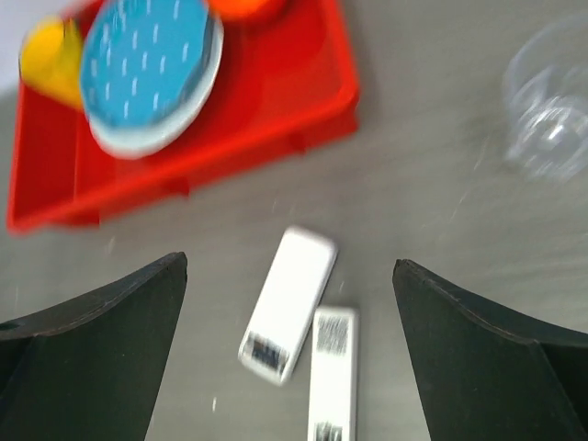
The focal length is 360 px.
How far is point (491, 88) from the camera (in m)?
0.311
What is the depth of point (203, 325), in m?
0.375
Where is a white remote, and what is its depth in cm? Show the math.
Pixel: (300, 268)
Edge pixels: (260, 295), (312, 315)
Size in pixels = sqrt((312 - 260)^2 + (315 - 295)^2) = 56 px
Real size: about 5.3 cm
Depth = focal length * real size / size in pixels = 360 * 5.3 / 56 = 34.1 cm
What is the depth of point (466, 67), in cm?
32.4
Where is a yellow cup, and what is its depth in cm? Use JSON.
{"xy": [53, 45], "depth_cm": 45.2}
